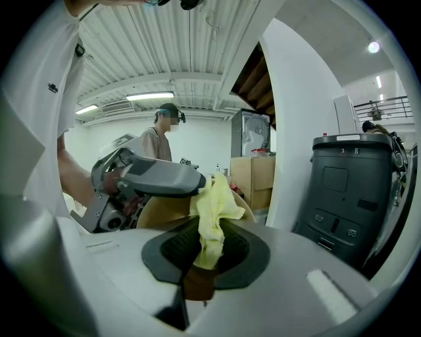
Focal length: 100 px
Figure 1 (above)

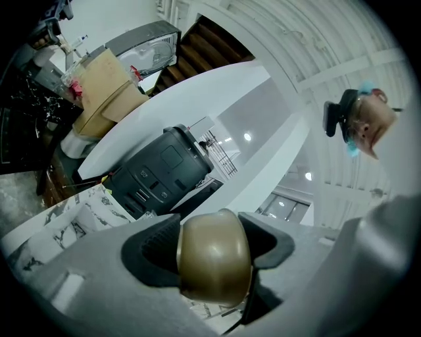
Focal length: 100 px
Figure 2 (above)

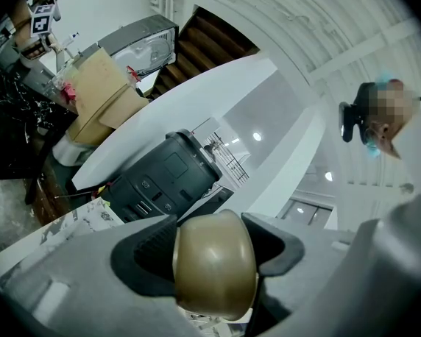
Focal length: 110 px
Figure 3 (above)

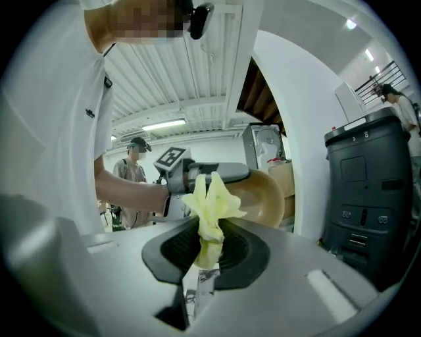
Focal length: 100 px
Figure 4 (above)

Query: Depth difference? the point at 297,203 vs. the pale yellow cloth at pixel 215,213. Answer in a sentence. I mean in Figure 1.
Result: Measured from the camera, the point at 297,203 sits behind the pale yellow cloth at pixel 215,213 by 593 mm.
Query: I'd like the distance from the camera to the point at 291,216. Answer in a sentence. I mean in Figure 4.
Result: The camera sees the point at 291,216 at a depth of 673 mm.
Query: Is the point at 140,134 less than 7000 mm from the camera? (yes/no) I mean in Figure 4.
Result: Yes.
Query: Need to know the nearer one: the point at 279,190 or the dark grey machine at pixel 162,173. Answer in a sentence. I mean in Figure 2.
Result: In the depth comparison of the point at 279,190 and the dark grey machine at pixel 162,173, the closer one is the dark grey machine at pixel 162,173.
